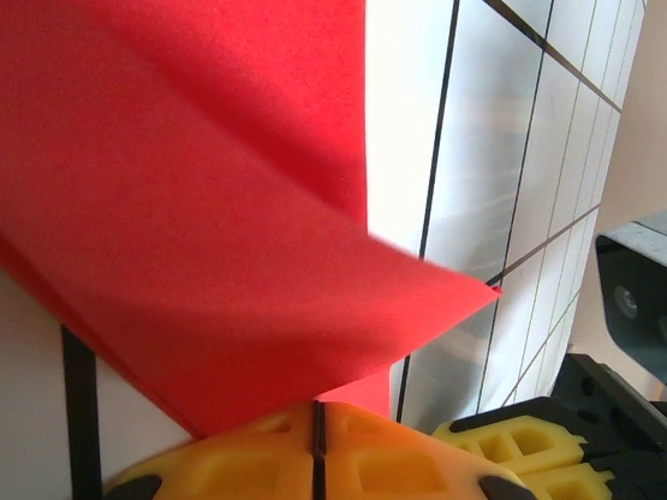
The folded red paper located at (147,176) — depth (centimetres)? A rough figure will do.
I'd estimate 6 centimetres.

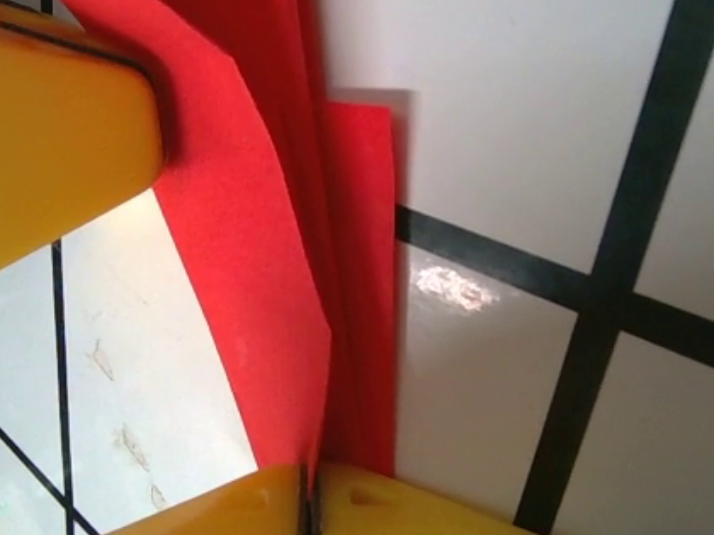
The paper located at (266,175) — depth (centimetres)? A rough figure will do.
I'd estimate 8 centimetres.

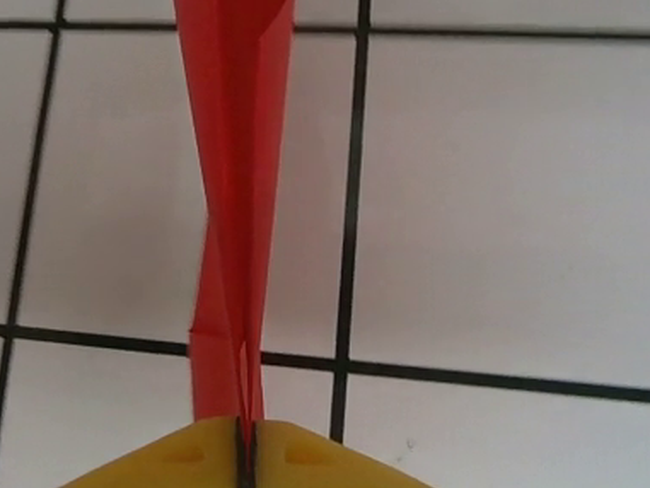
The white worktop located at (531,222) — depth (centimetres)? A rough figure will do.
I'd estimate 20 centimetres.

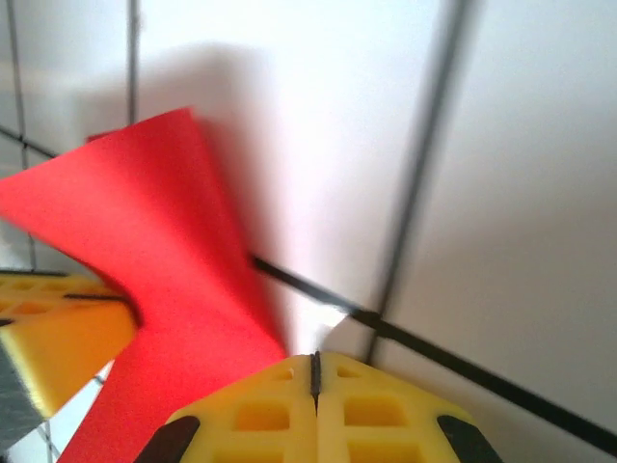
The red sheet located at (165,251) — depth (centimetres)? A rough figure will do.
I'd estimate 11 centimetres.

